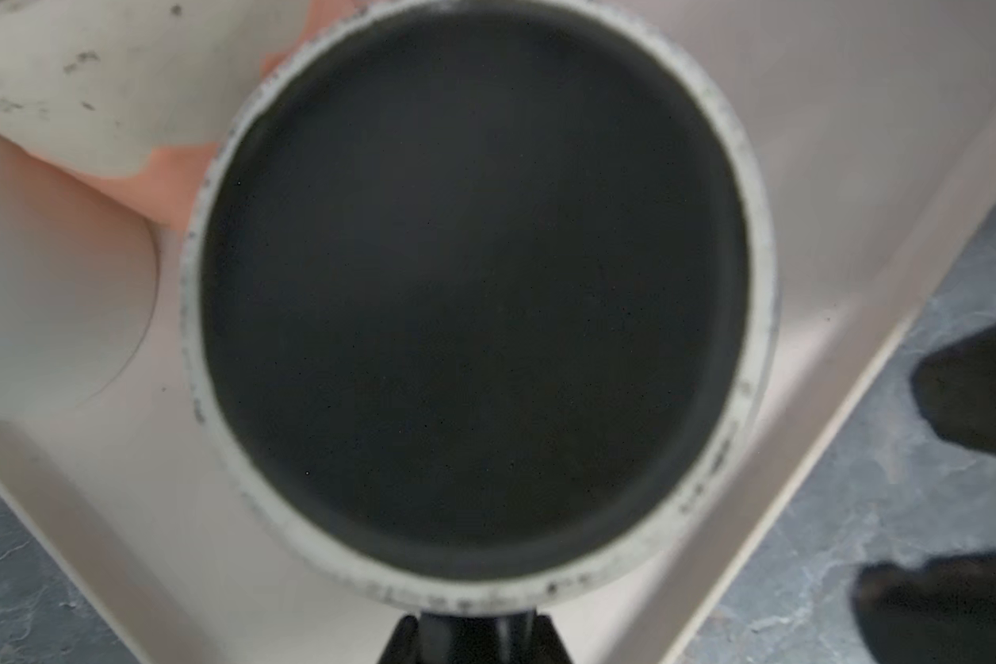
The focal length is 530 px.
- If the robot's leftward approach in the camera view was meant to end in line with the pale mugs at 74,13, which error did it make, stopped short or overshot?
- Stopped short
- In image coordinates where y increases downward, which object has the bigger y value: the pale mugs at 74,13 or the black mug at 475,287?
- The black mug
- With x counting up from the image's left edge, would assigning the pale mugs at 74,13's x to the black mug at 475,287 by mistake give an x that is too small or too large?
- Too small
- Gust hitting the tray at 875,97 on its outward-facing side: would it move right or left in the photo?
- Left
